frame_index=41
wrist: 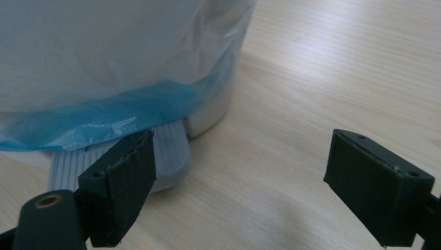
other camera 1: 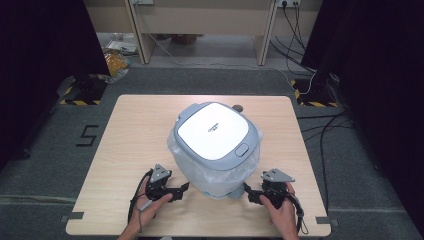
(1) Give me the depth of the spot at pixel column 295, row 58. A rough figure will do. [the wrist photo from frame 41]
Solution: About 8 in
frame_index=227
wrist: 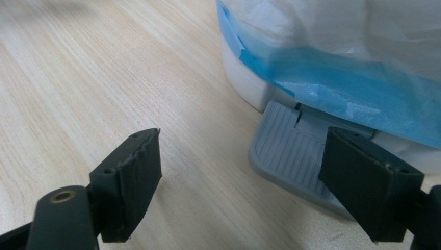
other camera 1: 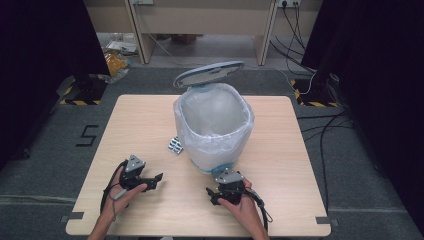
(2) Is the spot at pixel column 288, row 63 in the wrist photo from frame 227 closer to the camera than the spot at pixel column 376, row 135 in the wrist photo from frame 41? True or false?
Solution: True
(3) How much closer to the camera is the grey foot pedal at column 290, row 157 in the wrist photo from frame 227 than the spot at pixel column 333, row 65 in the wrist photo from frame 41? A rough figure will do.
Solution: 4 in
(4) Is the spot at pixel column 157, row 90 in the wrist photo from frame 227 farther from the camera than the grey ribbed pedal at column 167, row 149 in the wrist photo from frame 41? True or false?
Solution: True
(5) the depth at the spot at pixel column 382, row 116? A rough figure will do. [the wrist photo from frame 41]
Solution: About 6 in
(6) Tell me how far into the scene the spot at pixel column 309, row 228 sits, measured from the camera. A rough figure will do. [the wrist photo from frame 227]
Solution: About 4 in
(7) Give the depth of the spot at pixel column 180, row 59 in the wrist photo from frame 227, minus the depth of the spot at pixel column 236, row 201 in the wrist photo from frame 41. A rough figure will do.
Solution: 1 in
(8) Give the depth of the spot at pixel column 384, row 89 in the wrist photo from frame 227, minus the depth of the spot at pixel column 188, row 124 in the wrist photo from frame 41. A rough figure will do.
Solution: -2 in
